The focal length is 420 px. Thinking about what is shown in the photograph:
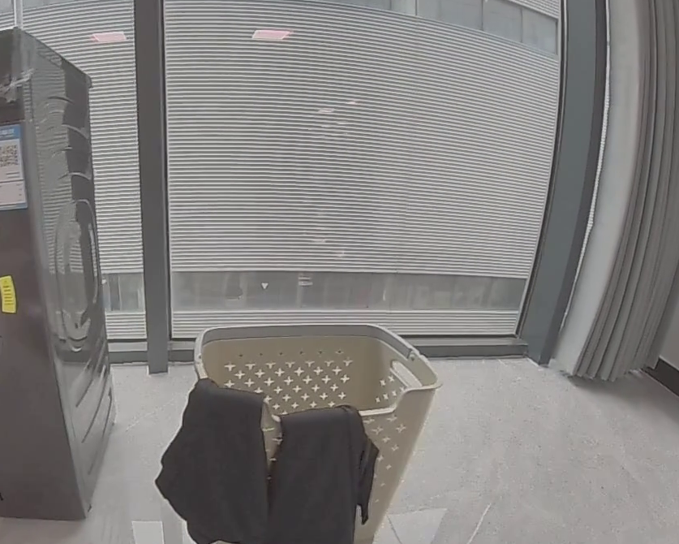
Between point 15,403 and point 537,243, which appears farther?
point 537,243

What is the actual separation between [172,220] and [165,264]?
17.5 centimetres

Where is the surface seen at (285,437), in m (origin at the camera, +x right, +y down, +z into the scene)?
(-0.064, 0.223, 0.551)

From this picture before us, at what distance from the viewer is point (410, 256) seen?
157.6cm

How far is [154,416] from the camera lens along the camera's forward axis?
38.84 inches

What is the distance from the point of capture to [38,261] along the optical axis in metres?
0.466

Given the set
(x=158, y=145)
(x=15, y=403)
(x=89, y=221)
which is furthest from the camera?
(x=158, y=145)

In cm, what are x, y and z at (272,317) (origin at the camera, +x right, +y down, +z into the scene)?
(-22.4, 15.6, 146.1)

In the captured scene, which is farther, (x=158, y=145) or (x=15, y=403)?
(x=158, y=145)

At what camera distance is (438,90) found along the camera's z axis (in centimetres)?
143.8

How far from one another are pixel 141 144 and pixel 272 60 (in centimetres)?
47.2

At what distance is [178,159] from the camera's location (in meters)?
1.202

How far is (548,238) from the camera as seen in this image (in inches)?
67.56

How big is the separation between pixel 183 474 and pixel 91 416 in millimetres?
307

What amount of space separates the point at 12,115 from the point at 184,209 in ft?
2.767

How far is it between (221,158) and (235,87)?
0.216 metres

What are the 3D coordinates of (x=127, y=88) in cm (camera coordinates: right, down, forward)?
(-54.8, -54.2, 106.5)

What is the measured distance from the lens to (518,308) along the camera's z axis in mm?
1837

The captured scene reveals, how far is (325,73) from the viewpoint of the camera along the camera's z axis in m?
1.293

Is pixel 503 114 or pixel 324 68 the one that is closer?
pixel 324 68

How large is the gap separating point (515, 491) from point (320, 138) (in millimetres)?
1103

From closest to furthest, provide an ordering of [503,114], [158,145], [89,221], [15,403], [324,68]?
1. [15,403]
2. [89,221]
3. [158,145]
4. [324,68]
5. [503,114]

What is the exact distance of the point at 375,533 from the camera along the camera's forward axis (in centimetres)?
74.5
